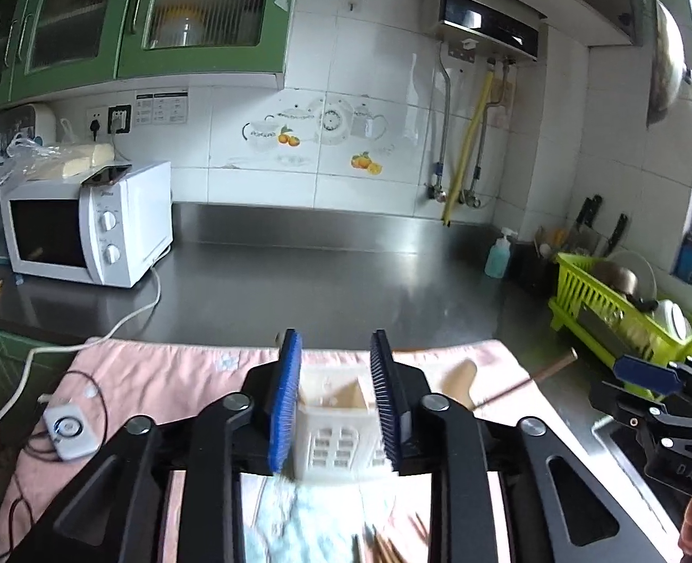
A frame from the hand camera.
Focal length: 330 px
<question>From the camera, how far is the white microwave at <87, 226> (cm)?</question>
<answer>52.1 cm.</answer>
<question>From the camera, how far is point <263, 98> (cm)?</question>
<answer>81.3 cm.</answer>
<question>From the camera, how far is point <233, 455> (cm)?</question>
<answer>6.3 cm.</answer>
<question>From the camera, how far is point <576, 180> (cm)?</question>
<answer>91.8 cm.</answer>
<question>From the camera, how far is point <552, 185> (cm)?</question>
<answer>92.3 cm.</answer>
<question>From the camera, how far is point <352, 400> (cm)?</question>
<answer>32.5 cm.</answer>
